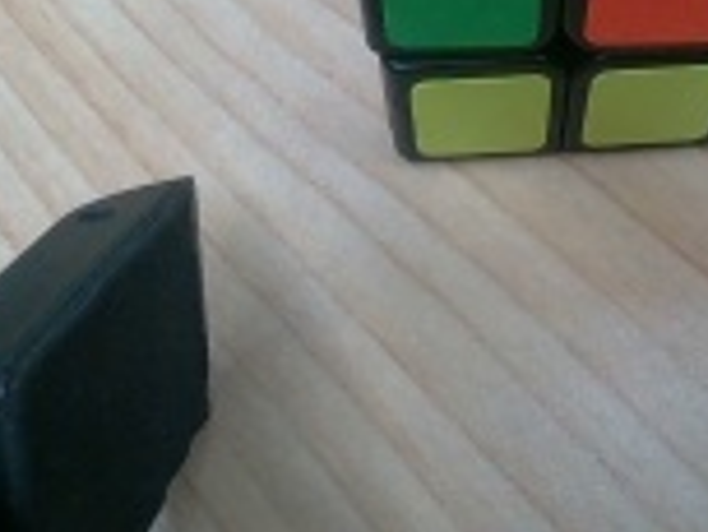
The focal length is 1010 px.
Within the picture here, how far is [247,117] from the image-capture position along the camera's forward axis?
12.0 centimetres

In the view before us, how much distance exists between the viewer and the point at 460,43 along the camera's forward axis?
87 millimetres

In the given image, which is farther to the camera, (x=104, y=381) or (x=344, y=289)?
(x=344, y=289)

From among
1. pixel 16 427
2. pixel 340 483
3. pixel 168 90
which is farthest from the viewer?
pixel 168 90

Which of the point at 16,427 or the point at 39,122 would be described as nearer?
the point at 16,427

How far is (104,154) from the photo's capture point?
12.0cm

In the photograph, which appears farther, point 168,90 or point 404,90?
point 168,90

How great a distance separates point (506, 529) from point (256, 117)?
0.181ft

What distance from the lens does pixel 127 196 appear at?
0.08 metres

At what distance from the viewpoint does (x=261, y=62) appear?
123 millimetres

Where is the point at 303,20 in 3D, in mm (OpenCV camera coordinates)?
(-6, -31, 125)

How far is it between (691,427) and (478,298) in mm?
26

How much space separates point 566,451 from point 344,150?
0.04m

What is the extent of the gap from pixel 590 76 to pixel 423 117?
0.02 metres

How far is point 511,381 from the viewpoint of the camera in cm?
10.3

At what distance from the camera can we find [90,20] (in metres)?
0.13

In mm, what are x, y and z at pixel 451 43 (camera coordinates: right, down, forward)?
(9, -20, 87)

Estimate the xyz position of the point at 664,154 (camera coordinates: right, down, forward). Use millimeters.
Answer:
(36, -13, 112)

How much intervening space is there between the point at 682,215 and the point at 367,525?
1.86 inches

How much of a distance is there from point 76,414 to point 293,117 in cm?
6.2

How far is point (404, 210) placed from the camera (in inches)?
4.42

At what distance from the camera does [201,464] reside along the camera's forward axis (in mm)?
103

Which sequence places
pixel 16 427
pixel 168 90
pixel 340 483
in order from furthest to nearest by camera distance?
1. pixel 168 90
2. pixel 340 483
3. pixel 16 427
